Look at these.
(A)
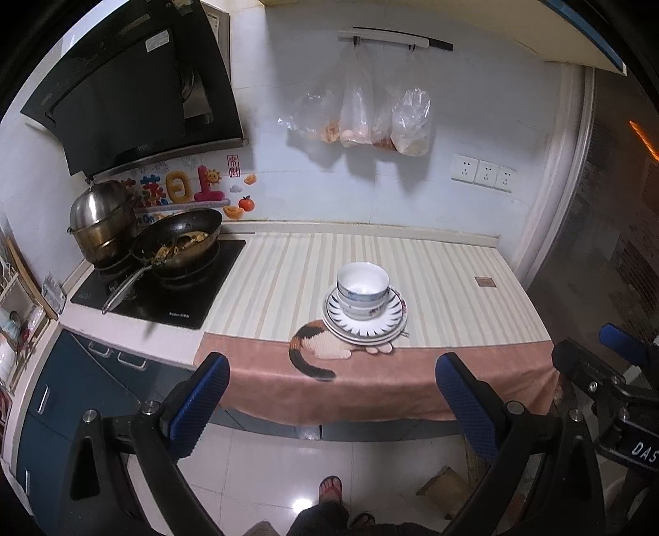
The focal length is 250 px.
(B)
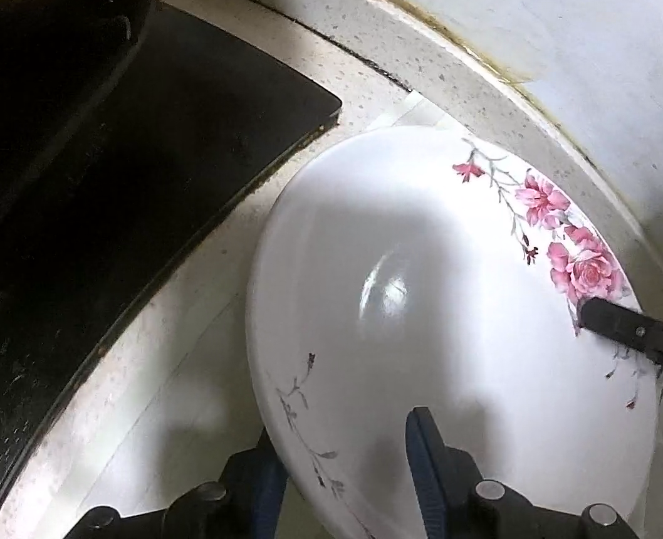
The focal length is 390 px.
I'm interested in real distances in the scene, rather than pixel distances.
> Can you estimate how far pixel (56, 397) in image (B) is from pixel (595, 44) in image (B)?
350 millimeters.
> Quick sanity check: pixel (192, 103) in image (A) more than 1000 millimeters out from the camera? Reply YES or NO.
NO.
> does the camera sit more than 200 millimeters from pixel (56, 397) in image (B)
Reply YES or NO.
NO.
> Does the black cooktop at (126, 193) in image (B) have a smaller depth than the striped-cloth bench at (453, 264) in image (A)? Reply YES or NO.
YES.
